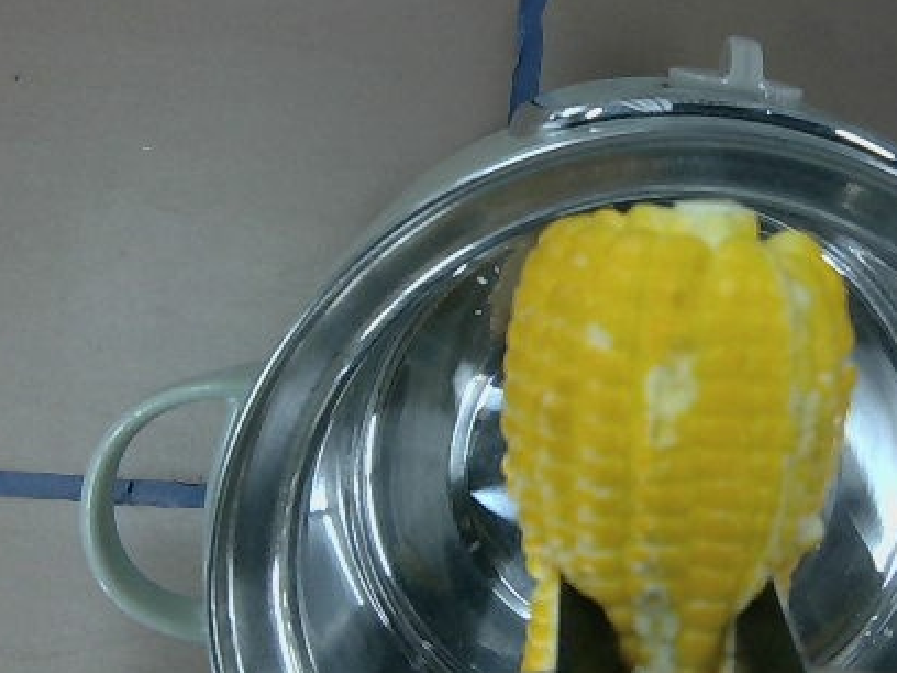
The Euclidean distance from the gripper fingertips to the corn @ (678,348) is 4.8 cm.
